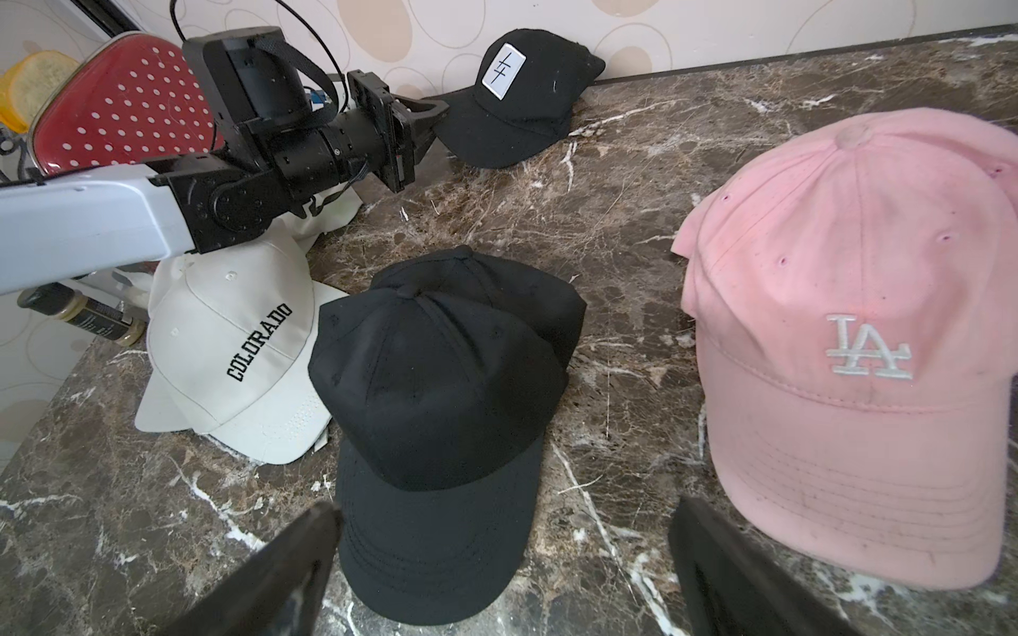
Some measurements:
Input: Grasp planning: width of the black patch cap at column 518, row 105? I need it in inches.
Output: Somewhere near 4.9 in.
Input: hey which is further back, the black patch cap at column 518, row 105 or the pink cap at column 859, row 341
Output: It would be the black patch cap.
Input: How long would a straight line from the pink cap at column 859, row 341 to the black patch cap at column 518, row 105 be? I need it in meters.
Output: It comes to 0.363 m.
